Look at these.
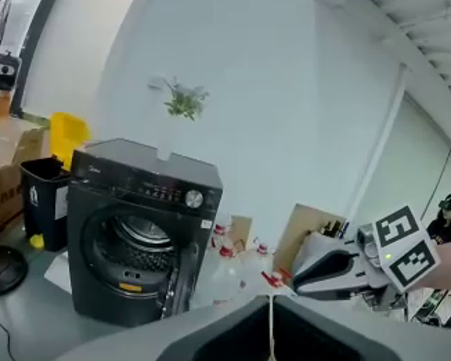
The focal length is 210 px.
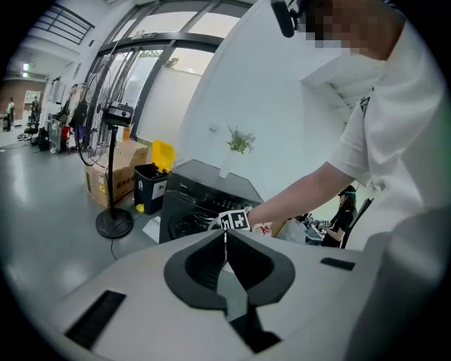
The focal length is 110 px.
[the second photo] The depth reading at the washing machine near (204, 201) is 1.9 feet.
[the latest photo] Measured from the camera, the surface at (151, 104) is 4.2 feet away.
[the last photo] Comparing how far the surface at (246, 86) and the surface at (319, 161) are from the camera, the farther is the surface at (319, 161).
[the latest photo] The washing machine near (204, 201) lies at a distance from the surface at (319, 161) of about 5.7 feet.
